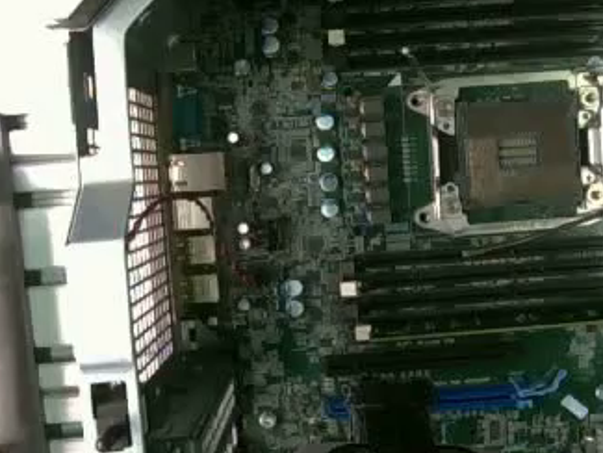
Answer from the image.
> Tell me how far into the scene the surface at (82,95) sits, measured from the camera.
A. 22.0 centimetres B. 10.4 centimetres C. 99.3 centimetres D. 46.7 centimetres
A
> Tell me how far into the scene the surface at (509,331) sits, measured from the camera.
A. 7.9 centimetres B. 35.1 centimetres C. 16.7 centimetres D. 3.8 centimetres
B
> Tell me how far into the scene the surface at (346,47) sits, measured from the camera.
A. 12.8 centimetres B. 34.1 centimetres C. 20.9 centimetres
B
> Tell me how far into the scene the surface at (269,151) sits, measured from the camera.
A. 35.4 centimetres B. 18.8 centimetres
A
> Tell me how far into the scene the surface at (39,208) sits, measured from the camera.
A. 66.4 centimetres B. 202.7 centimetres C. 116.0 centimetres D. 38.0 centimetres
D
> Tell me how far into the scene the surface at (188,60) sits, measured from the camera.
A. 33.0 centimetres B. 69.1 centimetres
A
